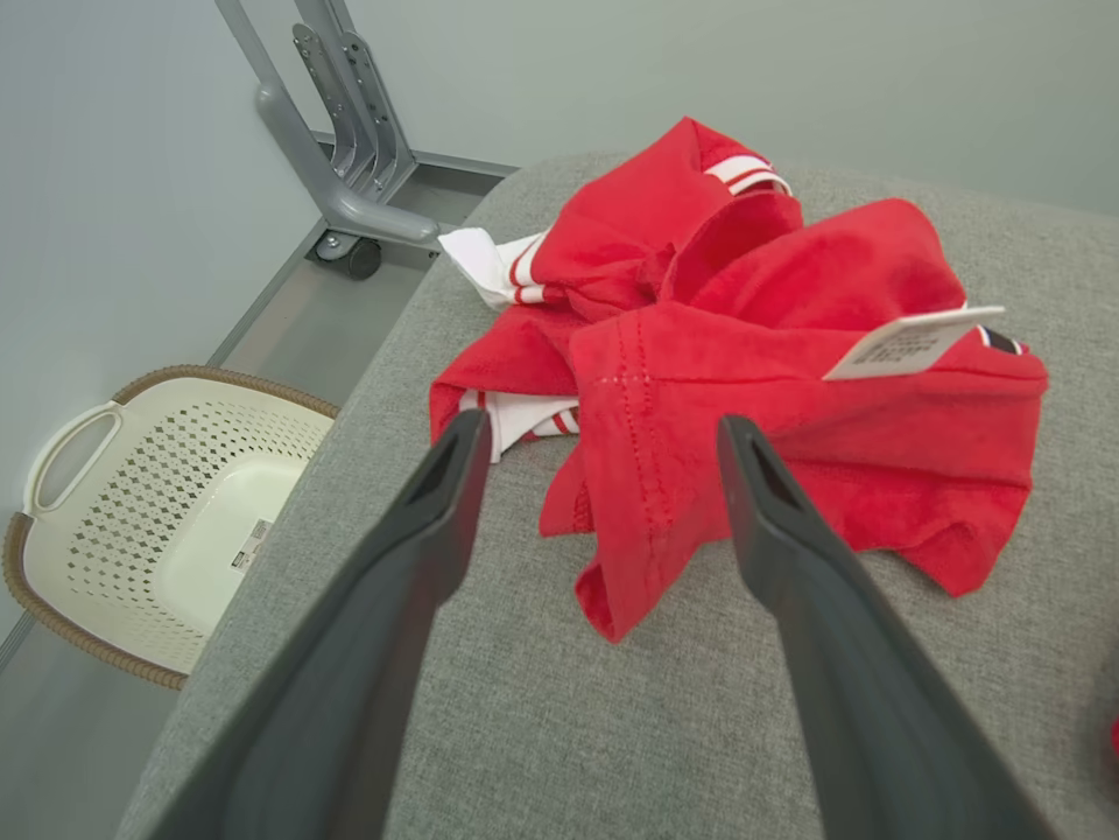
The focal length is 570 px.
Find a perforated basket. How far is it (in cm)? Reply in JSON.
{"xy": [180, 526], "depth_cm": 58.7}
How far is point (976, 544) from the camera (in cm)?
15.6
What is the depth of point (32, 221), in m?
0.433
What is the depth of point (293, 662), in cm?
6.0
